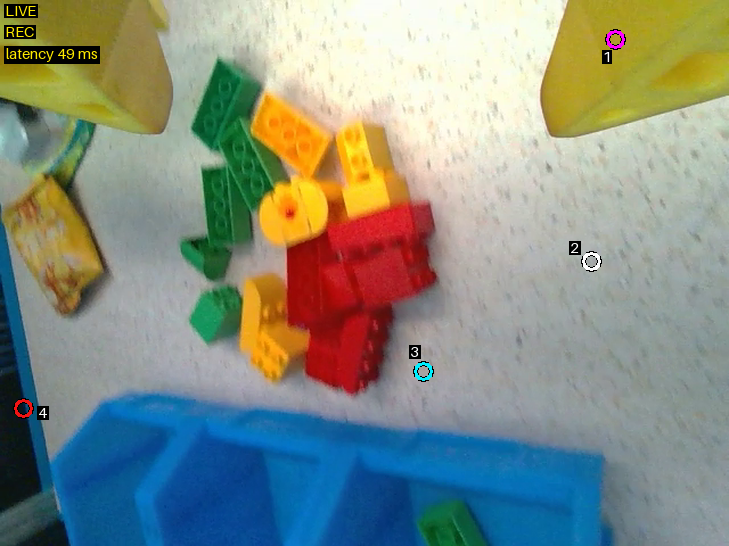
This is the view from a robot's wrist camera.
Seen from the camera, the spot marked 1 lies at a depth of 69 mm.
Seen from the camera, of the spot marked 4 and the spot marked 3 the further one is the spot marked 4.
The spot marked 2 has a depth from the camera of 246 mm.
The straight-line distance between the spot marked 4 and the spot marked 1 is 931 mm.
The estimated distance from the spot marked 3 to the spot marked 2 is 134 mm.
